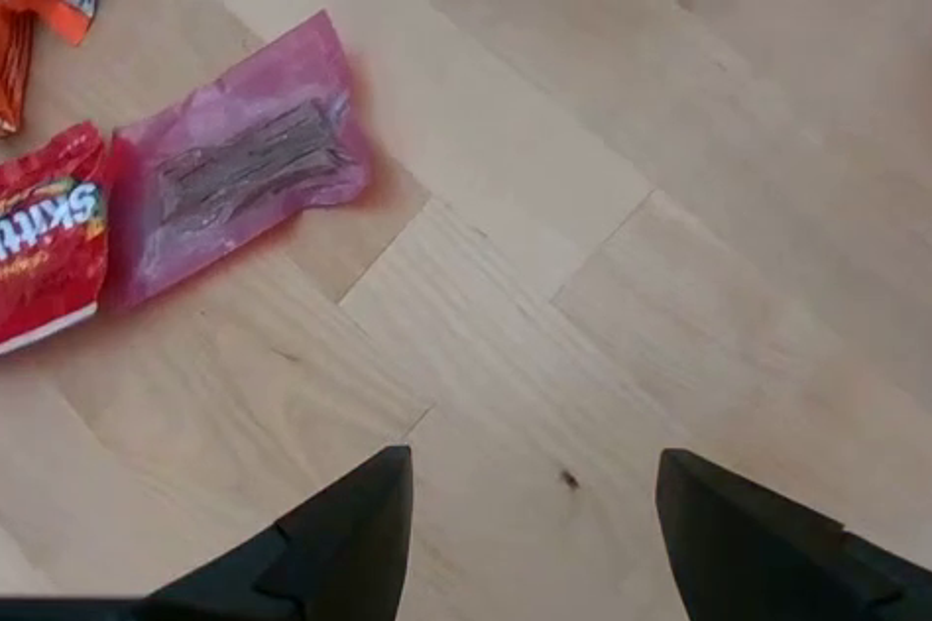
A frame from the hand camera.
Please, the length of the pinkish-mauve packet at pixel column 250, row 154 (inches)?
3.7 in

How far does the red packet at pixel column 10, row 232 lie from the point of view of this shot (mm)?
222 mm

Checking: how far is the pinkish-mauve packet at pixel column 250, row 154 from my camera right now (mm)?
215 mm

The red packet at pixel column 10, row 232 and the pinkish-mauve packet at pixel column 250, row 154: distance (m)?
0.091 m

